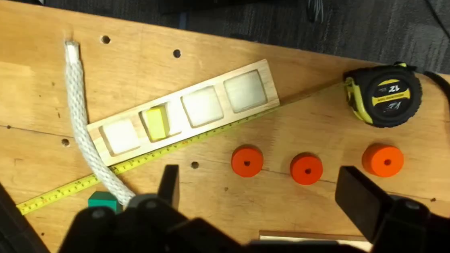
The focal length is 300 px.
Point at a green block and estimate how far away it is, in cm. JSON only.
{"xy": [101, 198], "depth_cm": 34.8}
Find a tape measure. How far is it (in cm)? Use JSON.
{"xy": [384, 92], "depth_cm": 29.2}
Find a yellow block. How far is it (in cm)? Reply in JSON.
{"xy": [156, 113], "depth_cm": 31.3}
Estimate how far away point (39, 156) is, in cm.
36.1
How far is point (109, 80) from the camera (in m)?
0.34
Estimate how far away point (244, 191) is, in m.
0.36
